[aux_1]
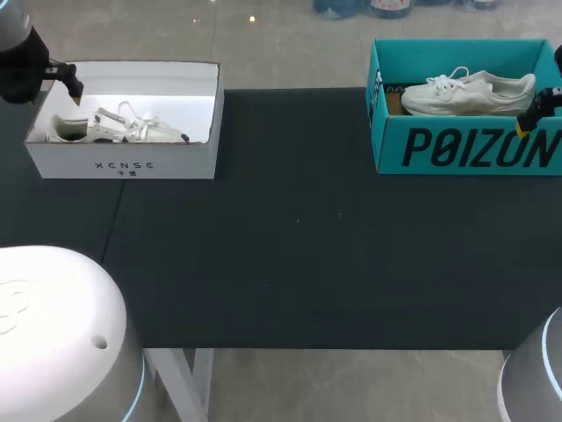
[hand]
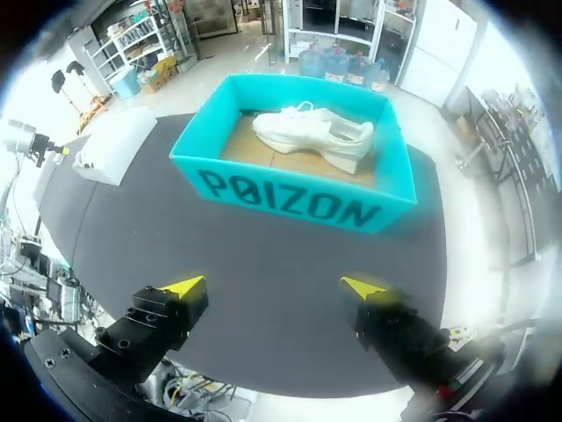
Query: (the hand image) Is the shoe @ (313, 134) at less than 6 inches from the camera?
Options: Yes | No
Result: No
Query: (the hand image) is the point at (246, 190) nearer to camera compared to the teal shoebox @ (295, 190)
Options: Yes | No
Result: No
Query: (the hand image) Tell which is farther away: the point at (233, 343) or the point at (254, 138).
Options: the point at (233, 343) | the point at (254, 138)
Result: the point at (254, 138)
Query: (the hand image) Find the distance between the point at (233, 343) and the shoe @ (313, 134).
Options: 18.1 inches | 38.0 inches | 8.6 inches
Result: 18.1 inches
